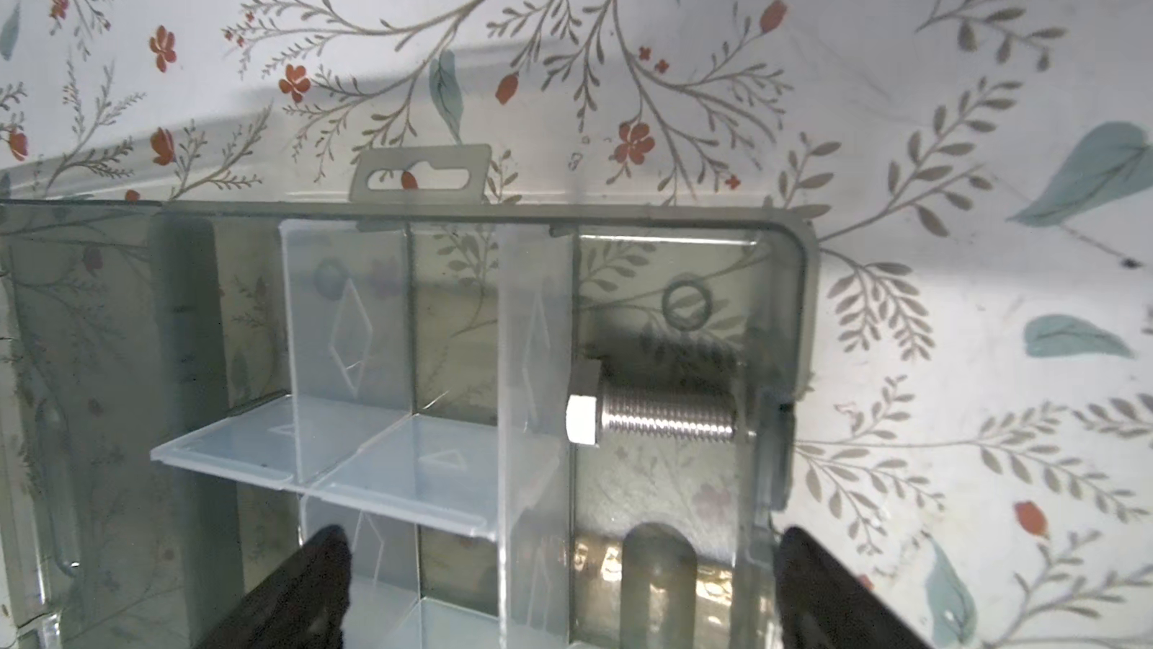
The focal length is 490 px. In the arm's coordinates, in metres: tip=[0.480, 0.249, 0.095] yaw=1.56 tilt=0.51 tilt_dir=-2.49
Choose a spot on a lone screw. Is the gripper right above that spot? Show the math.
Lone screw: pixel (651, 415)
Spot straight below the gripper: (618, 440)
Error right in the image ≈ 0.010 m
Error up in the image ≈ 0.008 m
Image right, in the arm's axes = (cos(yaw), sin(yaw)) = (cos(1.56), sin(1.56)) = (0.011, 1.000)
Image up, in the arm's axes = (-sin(yaw), cos(yaw)) = (-1.000, 0.011)
Move = error right * image right + error up * image up = 0.010 * (0.011, 1.000) + 0.008 * (-1.000, 0.011) = (-0.008, 0.010) m
Goal = tip + move = (0.480, 0.249) + (-0.008, 0.010) = (0.472, 0.259) m
Distance to move = sqrt((-0.008)^2 + 0.010^2) = 0.013 m
Lined up (within 0.02 m)? 0.013 < 0.02, so yes
